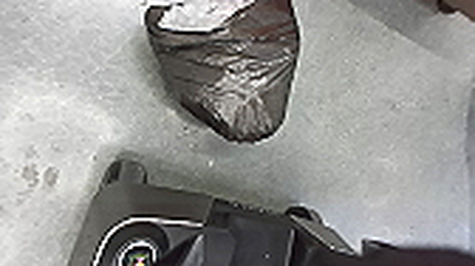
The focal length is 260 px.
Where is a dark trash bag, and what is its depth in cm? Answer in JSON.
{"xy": [227, 66], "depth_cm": 47.1}
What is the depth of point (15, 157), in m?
0.553
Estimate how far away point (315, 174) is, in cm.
93.7
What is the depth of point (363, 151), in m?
1.039
